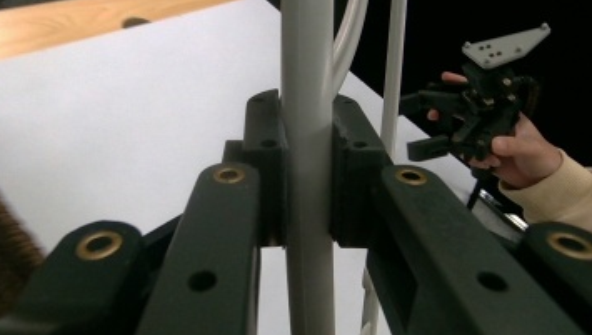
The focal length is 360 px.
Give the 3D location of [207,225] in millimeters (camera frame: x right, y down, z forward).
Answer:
(-16, 10, 64)

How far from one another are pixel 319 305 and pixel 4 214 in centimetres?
18.4

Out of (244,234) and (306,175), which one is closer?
(244,234)

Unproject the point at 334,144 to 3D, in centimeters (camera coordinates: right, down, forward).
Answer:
(1.0, -0.6, 9.5)

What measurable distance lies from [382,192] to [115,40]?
46.8 centimetres

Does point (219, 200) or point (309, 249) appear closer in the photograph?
point (219, 200)

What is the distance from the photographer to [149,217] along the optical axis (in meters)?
0.330

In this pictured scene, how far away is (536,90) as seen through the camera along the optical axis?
0.381 m

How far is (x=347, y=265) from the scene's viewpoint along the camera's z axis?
1.306 ft

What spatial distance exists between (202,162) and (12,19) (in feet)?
0.981

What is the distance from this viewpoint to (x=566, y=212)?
42.6 centimetres

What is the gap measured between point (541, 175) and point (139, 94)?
18.47 inches

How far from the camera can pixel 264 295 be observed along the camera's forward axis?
33.6 centimetres

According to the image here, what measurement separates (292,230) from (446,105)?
388mm

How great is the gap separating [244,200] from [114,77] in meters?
0.405

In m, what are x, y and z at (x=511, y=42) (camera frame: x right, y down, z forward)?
(0.224, -0.131, 0.383)

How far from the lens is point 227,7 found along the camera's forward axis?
59.4 cm

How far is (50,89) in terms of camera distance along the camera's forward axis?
0.361 m

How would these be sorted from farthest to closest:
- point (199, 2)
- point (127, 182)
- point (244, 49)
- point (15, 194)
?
point (199, 2) → point (244, 49) → point (127, 182) → point (15, 194)

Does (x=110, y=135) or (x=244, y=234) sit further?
(x=110, y=135)

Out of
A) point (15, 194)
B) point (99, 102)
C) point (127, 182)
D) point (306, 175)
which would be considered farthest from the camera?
point (99, 102)

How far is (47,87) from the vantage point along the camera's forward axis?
36.1cm

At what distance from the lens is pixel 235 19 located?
0.583m
